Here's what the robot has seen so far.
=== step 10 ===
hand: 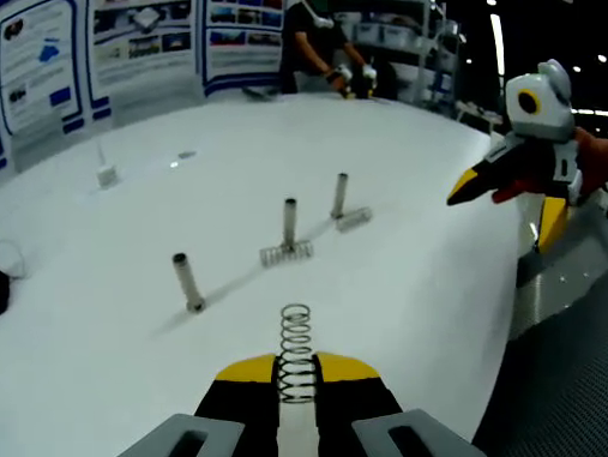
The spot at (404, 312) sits 21 centimeters from the camera.
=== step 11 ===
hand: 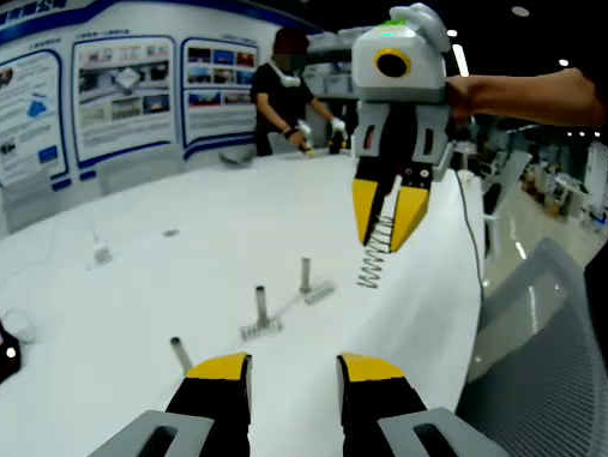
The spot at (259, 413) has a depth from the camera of 19 centimeters.
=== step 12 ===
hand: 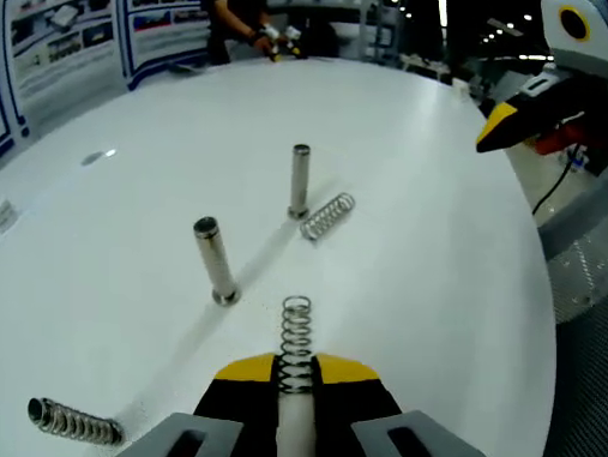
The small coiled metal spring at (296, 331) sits 13 centimeters from the camera.
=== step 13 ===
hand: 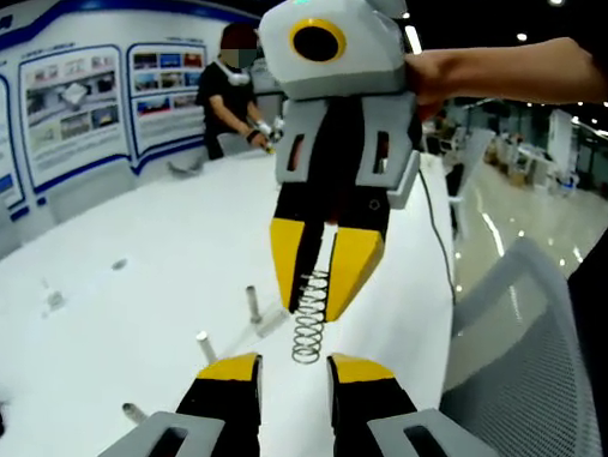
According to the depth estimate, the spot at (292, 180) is 14 centimeters from the camera.
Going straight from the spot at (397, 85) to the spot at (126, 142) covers 236 centimeters.
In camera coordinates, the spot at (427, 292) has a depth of 37 centimeters.
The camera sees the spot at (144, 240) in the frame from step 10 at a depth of 26 centimeters.
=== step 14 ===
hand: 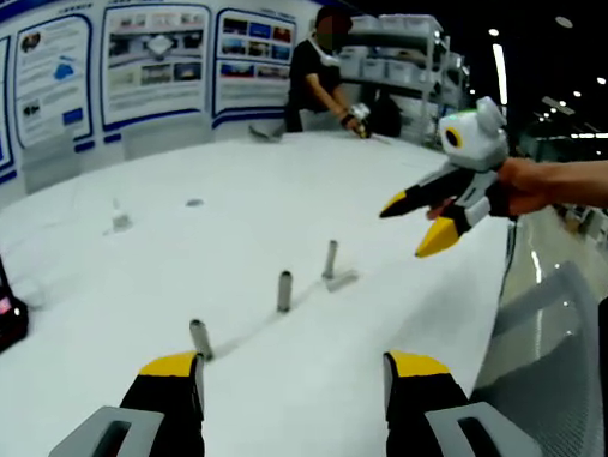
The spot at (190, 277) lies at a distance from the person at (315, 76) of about 141 centimeters.
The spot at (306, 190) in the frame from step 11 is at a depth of 84 centimeters.
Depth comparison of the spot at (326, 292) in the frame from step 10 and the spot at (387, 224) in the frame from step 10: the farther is the spot at (387, 224) in the frame from step 10.
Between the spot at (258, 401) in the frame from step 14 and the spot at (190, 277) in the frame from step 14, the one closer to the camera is the spot at (258, 401) in the frame from step 14.
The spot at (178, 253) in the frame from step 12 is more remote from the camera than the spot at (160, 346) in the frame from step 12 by 5 centimeters.
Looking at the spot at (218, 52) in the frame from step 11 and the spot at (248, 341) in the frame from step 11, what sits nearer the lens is the spot at (248, 341) in the frame from step 11.
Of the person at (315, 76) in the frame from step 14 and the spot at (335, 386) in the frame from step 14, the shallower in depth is the spot at (335, 386) in the frame from step 14.
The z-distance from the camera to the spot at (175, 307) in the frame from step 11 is 31 centimeters.
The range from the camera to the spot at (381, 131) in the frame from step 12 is 36 centimeters.
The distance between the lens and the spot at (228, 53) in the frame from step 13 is 119 centimeters.
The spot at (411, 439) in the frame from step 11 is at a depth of 4 centimeters.
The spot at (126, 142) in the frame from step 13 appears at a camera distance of 173 centimeters.
